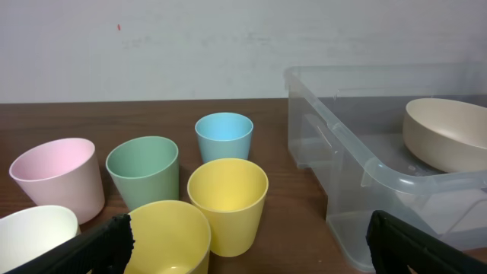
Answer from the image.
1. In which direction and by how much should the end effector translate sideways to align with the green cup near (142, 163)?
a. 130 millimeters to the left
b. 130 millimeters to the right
a
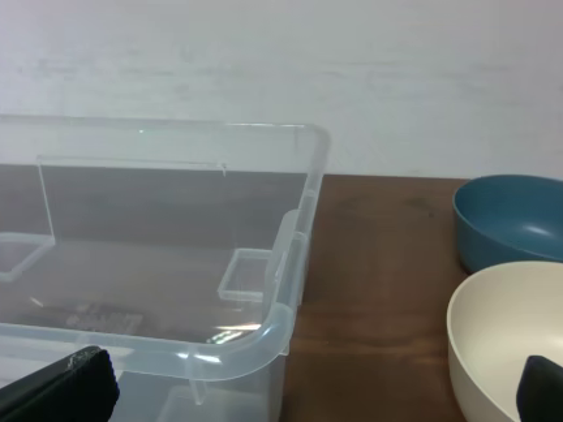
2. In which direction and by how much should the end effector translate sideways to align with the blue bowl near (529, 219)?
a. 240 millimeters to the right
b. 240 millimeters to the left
a
